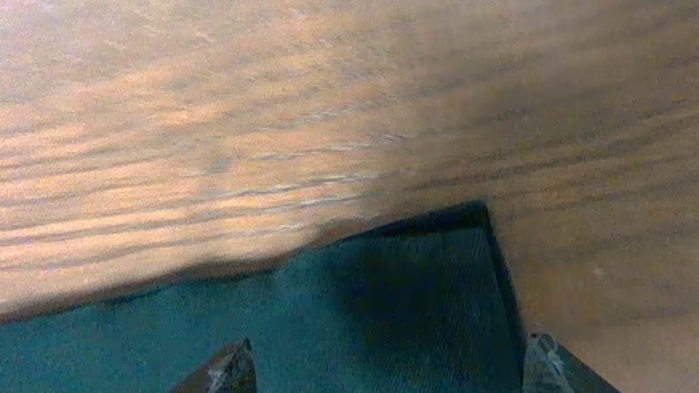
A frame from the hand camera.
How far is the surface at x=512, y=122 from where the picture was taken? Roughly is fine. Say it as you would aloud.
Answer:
Thirteen centimetres
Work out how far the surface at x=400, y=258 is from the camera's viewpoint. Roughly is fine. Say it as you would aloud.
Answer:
Fourteen centimetres
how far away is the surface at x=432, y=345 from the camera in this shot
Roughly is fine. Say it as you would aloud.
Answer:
Thirteen centimetres
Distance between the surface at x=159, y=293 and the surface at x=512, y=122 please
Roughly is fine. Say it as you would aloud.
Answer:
Eleven centimetres
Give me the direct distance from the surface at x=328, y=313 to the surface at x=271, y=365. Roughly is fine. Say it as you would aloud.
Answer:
Two centimetres
